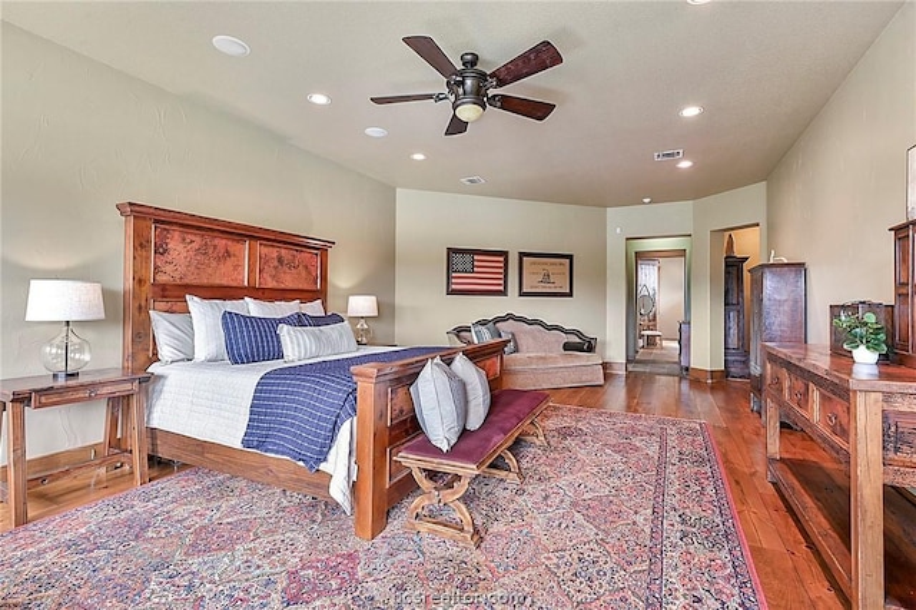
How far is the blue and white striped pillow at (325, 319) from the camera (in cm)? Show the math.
Edge pixels: (301, 319), (344, 319)
Real size ≈ 37.9 cm
Apparent size = 344 − 301 = 43 px
Focal length ≈ 450 px
Depth = focal length × real size / apparent size = 450 × 37.9 / 43 = 396.6 cm
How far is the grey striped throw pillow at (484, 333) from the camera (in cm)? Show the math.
Edge pixels: (470, 332), (499, 332)
Real size ≈ 39.1 cm
Apparent size = 499 − 470 = 29 px
Depth = focal length × real size / apparent size = 450 × 39.1 / 29 = 606.7 cm
